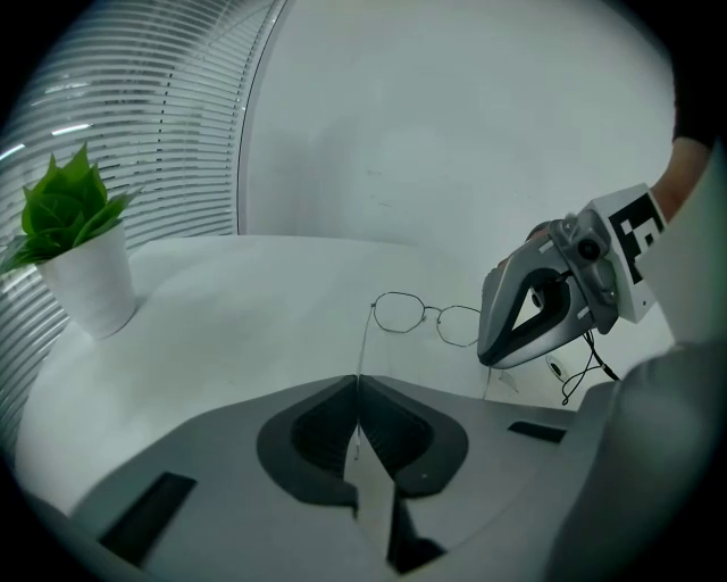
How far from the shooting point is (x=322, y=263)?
30.2cm

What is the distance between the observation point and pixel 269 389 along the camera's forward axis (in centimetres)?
11.1

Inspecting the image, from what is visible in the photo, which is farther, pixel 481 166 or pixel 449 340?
pixel 481 166

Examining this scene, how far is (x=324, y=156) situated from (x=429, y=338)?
0.746 metres

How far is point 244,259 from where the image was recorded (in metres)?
0.252

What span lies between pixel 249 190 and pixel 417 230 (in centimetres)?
59.7

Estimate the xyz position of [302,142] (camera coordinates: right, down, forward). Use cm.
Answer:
(-23.9, -59.5, 54.0)

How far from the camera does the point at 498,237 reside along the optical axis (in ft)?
1.578

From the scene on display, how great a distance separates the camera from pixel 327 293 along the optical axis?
230 millimetres

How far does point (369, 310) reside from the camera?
0.721ft

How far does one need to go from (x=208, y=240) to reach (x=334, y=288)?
30.3cm

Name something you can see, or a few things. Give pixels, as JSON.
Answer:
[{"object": "glasses", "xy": [400, 312]}]

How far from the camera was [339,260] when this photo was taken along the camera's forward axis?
1.070 ft

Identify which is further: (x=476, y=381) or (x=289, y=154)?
(x=289, y=154)

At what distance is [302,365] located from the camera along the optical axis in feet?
0.446

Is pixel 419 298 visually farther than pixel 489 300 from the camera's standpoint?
Yes

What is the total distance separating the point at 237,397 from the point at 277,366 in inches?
1.57

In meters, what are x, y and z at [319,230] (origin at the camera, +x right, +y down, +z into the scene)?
(-0.191, -0.270, 0.730)
